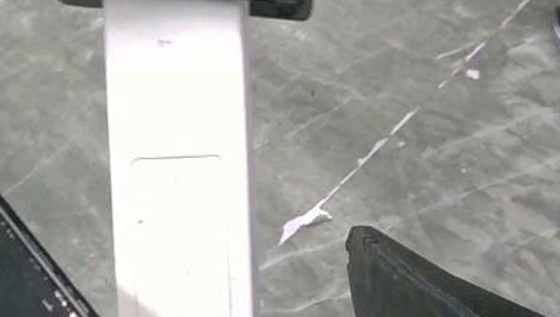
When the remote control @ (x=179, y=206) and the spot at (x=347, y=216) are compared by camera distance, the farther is the spot at (x=347, y=216).
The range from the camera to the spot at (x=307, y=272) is 13.6 inches.
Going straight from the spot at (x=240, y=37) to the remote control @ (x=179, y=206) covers 1.7 inches.
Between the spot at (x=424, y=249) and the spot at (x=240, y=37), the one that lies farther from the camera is the spot at (x=424, y=249).
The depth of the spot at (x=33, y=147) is 15.0 inches.
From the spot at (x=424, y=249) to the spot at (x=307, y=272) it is 2.5 inches.
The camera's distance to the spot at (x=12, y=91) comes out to 15.6 inches.
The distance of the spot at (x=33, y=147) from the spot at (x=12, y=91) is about 1.8 inches.
